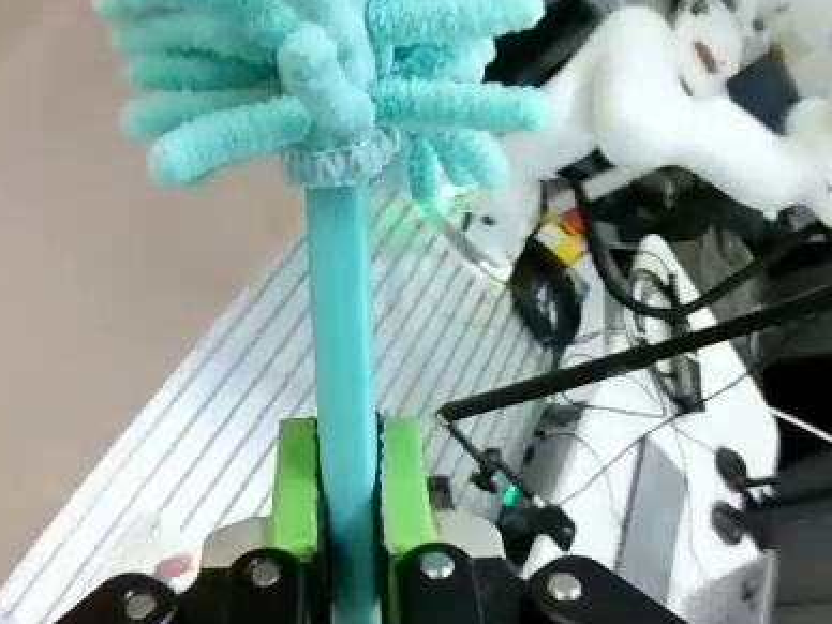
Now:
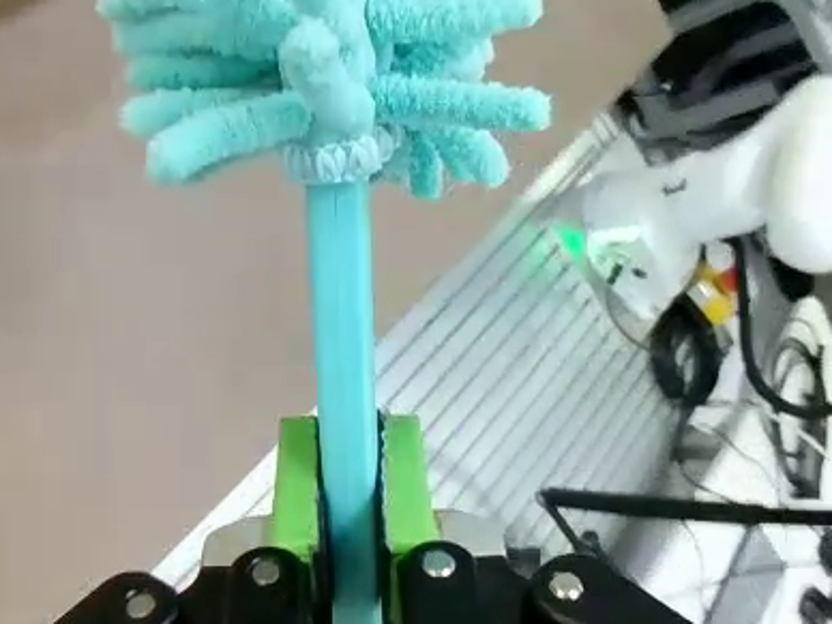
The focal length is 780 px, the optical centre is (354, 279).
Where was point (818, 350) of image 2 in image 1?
[669, 278]
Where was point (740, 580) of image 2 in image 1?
[647, 492]
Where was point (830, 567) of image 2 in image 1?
[732, 480]
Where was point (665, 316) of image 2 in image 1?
[521, 260]
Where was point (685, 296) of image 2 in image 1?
[535, 241]
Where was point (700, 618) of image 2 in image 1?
[617, 531]
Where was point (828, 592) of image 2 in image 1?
[738, 505]
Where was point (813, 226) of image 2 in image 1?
[639, 125]
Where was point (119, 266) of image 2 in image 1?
[19, 203]
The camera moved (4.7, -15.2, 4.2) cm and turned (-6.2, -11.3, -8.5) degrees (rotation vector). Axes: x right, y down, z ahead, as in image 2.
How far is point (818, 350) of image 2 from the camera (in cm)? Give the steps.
In image 1: (669, 278)
Lens distortion: too large to triangulate
Depth by eye ≈ 115.8 cm
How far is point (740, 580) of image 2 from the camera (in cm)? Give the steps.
In image 1: (647, 492)
Lens distortion: too large to triangulate
Depth by eye ≈ 99.5 cm
